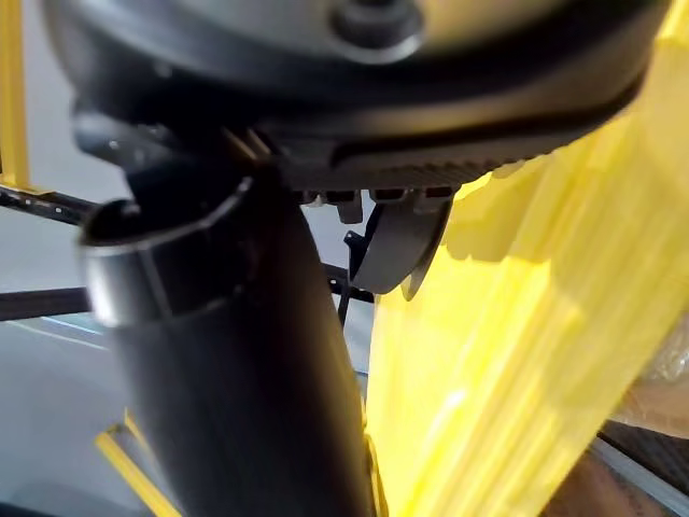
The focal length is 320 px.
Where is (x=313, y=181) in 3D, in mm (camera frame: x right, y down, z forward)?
(-8, -18, 69)

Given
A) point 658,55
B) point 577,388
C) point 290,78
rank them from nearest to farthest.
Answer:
point 290,78 < point 658,55 < point 577,388

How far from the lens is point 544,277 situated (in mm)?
100

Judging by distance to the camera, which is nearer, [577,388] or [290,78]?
[290,78]

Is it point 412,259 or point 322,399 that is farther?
point 412,259

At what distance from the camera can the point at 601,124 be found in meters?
0.065

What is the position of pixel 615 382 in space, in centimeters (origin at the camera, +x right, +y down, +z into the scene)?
(8.6, 3.8, 10.6)

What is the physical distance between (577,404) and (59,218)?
0.719 m

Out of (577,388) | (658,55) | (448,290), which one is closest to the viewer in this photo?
(658,55)

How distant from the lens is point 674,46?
0.075m

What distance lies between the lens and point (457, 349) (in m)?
0.141

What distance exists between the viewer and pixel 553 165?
99 millimetres

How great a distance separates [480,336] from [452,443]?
4.3 centimetres

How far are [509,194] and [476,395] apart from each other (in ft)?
0.248

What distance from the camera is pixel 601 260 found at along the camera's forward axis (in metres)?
0.097

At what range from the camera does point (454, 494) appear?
129 millimetres

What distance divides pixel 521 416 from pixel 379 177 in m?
0.101

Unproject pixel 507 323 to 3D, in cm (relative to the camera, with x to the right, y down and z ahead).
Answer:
(5.3, 2.0, 11.2)

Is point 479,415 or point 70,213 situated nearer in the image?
point 479,415

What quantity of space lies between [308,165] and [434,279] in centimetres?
13.9

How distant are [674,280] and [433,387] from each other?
99 millimetres

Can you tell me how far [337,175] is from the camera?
69mm

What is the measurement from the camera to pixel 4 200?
0.513m
